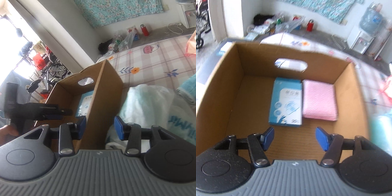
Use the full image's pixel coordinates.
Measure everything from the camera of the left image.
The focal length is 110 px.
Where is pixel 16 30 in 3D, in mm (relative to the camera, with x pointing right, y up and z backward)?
(-1769, 1412, -1598)

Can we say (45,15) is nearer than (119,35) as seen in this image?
Yes

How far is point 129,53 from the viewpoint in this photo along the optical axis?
1.797 feet

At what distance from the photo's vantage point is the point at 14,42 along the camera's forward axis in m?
1.839

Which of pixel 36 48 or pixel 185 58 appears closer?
pixel 185 58

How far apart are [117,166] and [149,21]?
191.0cm

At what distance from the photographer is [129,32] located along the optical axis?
4.830ft

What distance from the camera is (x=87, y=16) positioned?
1.514 metres

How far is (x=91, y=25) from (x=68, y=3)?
23.07 inches

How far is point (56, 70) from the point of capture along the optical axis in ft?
6.204

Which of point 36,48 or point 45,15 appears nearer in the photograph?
point 45,15

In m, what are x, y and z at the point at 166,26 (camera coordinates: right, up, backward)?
(1.065, 1.106, -1.249)

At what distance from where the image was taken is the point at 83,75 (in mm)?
470

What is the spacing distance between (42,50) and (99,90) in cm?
246.2

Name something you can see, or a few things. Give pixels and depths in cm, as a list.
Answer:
- checked mat (151, 63): 41.2 cm

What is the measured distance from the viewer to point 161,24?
1262mm

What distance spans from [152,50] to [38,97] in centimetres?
238.3

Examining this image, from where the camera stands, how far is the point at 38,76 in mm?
2269
